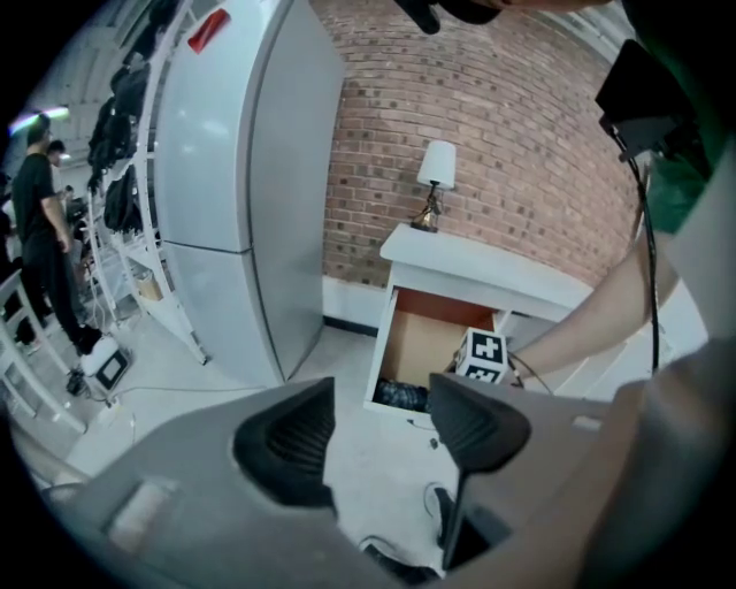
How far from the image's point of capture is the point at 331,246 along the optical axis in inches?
36.94

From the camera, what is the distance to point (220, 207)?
306 millimetres

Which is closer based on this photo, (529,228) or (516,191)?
(516,191)

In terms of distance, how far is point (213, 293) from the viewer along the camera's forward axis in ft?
1.426

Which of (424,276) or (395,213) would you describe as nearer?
(424,276)

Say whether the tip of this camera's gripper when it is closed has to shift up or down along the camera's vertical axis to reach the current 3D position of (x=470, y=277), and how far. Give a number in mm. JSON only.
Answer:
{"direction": "up", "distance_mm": 76}

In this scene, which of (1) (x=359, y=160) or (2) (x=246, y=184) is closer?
(2) (x=246, y=184)

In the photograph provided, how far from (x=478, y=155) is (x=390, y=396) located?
99.8 centimetres

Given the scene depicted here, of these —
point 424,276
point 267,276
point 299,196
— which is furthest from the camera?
point 299,196

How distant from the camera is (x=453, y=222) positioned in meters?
0.778

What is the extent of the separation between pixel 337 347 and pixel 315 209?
762mm

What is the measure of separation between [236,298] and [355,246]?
0.632 m

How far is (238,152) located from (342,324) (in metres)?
1.006

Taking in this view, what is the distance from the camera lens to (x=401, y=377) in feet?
1.328

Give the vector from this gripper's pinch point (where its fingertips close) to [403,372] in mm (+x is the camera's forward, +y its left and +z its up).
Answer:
(304, -65, -156)

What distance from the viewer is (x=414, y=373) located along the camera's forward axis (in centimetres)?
41.2

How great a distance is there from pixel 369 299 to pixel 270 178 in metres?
0.777

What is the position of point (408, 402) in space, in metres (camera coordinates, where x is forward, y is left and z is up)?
(0.329, -0.074, -0.240)

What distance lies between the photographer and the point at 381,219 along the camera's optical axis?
2.723ft

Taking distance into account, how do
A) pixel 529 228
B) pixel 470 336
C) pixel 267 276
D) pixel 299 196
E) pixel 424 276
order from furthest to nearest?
pixel 529 228 → pixel 299 196 → pixel 267 276 → pixel 424 276 → pixel 470 336

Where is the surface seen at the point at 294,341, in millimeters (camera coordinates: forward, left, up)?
(749, 369, -239)

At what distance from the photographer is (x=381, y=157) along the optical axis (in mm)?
694

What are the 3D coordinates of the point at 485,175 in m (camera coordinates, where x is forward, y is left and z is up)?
(0.645, -0.523, 0.539)

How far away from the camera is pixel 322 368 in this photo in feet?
2.859

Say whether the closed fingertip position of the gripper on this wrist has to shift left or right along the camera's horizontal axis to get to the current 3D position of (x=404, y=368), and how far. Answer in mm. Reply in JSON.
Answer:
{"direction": "right", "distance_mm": 69}

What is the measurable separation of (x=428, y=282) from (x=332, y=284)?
75.5 centimetres

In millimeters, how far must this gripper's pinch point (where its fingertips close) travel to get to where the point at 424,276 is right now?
278
